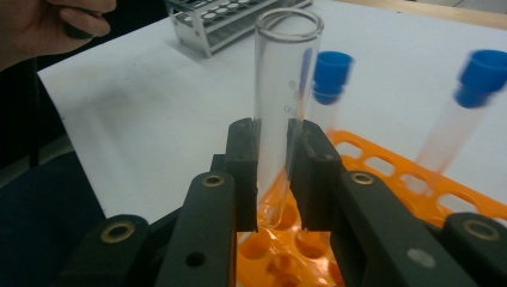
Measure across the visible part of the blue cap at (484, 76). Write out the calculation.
Actual size ≈ 2.2 cm
Endpoints: (476, 106), (491, 51)
Size in the image = sqrt((491 - 476)^2 + (106 - 51)^2) = 57 px
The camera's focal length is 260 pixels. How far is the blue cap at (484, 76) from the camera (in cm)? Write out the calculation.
Distance = focal length * actual size / size in the image = 260 * 2.2 / 57 = 10.0 cm
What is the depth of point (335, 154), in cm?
8.1
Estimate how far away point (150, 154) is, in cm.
27.6
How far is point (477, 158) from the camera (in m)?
0.211
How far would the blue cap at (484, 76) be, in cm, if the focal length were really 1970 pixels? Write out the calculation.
Distance = focal length * actual size / size in the image = 1970 * 2.2 / 57 = 76.0 cm
